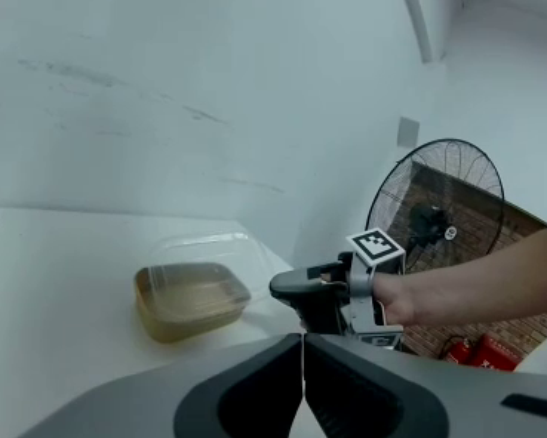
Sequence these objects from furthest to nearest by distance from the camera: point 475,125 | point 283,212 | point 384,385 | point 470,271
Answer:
point 475,125 → point 283,212 → point 470,271 → point 384,385

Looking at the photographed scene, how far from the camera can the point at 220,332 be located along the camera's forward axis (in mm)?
321

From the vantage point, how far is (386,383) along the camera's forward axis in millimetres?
55

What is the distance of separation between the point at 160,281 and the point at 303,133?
70.4cm

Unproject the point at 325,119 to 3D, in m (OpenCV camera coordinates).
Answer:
(0.202, -0.409, 0.851)

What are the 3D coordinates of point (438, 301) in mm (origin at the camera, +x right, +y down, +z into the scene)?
(209, 105, 229)

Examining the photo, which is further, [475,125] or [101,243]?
[475,125]

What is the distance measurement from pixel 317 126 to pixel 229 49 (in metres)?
0.451

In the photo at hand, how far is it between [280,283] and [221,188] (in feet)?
1.514

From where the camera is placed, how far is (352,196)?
1281 millimetres

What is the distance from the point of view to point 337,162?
103.2 cm

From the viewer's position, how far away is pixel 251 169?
735mm

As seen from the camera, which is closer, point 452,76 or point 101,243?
point 101,243

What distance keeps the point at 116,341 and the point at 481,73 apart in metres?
2.128

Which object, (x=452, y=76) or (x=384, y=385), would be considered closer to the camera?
(x=384, y=385)

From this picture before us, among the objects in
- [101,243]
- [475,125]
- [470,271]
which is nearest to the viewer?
[470,271]

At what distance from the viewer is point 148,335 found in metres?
0.266

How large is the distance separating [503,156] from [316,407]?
175.1 cm

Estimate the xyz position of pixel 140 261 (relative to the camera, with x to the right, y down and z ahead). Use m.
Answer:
(-0.256, 0.078, 0.398)

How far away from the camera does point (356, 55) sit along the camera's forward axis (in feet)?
2.594

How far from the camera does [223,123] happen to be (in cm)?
60.1

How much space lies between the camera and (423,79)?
1.277 meters

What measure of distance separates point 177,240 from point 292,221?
22.65 inches
